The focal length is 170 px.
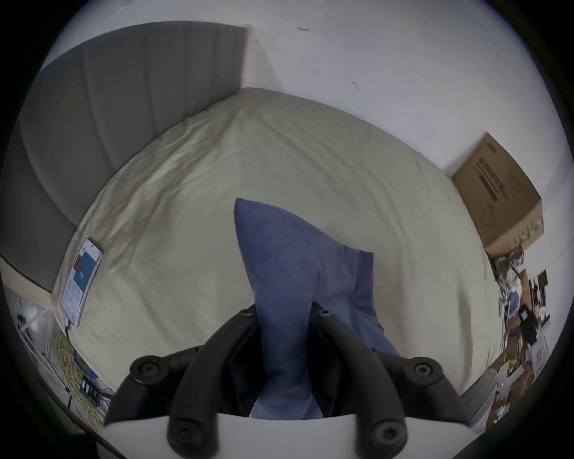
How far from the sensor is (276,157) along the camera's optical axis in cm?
36.7

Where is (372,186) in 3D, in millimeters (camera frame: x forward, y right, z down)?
(394, 219, -112)

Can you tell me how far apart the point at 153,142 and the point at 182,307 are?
0.445 m

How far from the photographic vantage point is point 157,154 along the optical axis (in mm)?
307

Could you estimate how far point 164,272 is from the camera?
7.60 inches

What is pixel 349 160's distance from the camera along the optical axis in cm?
43.5

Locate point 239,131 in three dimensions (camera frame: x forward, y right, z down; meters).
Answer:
(0.406, -0.132, -0.275)

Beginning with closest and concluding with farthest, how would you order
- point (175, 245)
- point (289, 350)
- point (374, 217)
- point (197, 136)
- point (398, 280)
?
point (289, 350) < point (175, 245) < point (398, 280) < point (374, 217) < point (197, 136)

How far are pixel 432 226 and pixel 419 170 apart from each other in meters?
0.377

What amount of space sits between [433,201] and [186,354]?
742 millimetres

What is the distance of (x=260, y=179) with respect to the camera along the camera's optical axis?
12.60 inches

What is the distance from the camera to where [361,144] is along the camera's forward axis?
1.740ft

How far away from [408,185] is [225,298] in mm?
608

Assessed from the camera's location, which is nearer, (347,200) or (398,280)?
(398,280)

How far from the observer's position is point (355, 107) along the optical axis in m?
0.720

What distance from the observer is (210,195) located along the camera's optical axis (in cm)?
27.6

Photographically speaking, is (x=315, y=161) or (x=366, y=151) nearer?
(x=315, y=161)

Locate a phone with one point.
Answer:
(81, 281)
